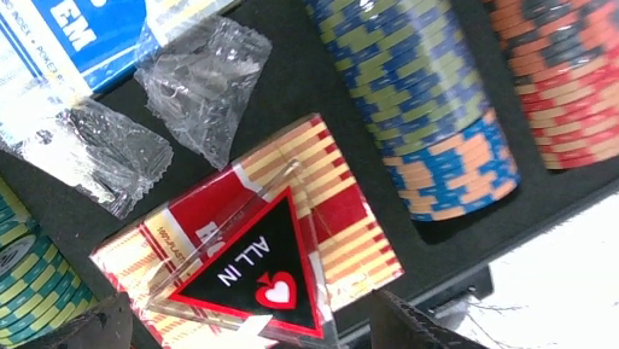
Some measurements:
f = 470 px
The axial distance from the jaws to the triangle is 1.5 centimetres.
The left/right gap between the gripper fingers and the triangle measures 0.4 centimetres to the right.
